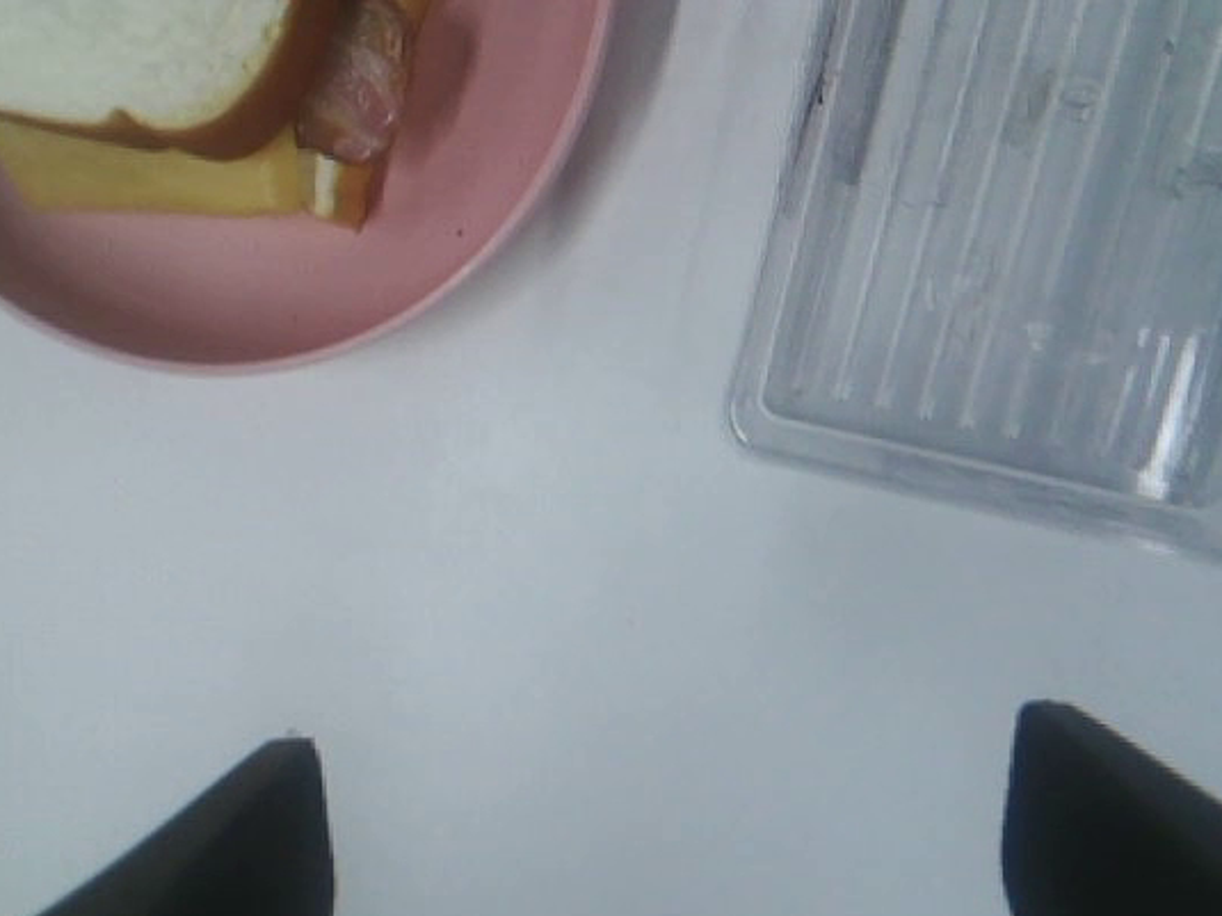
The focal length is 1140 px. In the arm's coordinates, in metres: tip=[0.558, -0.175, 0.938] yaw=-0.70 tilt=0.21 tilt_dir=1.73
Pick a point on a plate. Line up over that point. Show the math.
Plate: at (256, 311)
Where the gripper would land: (740, 463)
Offset right in the image: about -0.131 m
Offset up in the image: about 0.037 m
Image right, in the arm's axes = (cos(yaw), sin(yaw)) = (cos(-0.70), sin(-0.70)) = (0.765, -0.644)
Image up, in the arm's axes = (-sin(yaw), cos(yaw)) = (0.644, 0.765)
Move = offset right * image right + offset up * image up = -0.131 * (0.765, -0.644) + 0.037 * (0.644, 0.765) = (-0.076, 0.113) m
Goal = tip + move = (0.558, -0.175) + (-0.076, 0.113) = (0.482, -0.062) m
Distance to move = sqrt((-0.076)^2 + 0.113^2) = 0.136 m
Already lined up (within 0.02 m)? 0.136 >= 0.02, so no
